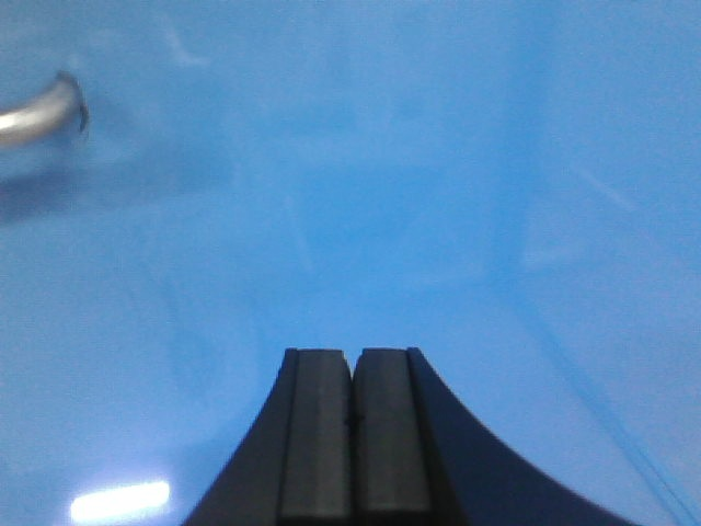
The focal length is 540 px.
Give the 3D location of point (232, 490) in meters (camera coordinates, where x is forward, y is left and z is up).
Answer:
(0.072, 0.016, -0.033)

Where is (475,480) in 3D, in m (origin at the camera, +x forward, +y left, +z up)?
(0.070, -0.016, -0.030)

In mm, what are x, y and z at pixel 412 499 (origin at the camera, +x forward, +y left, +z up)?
(77, -9, -36)

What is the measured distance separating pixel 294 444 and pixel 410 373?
0.027 metres

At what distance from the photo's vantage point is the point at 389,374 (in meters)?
0.099

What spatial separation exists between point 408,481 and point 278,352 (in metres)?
0.367

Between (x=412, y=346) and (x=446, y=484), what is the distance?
0.367 m

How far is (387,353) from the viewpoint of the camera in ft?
0.345

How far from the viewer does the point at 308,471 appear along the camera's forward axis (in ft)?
0.252

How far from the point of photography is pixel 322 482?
2.98 inches

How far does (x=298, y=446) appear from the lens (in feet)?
0.269

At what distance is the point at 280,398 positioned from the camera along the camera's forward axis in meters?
0.093

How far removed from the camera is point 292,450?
0.266 feet

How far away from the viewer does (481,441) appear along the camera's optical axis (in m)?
0.080

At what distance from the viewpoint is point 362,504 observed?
0.076 meters
